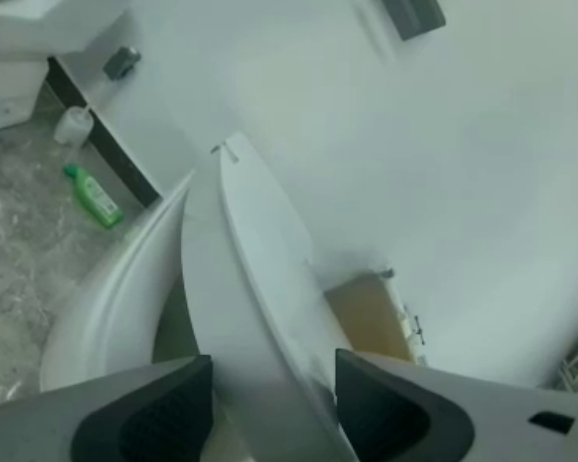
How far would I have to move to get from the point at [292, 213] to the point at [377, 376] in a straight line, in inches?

24.3 inches

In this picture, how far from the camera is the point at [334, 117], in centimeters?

66.4 centimeters

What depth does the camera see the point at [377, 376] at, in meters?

0.067 meters

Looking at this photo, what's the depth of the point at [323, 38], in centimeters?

55.1 centimeters

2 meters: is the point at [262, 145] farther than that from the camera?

no

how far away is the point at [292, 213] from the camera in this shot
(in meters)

0.677 meters

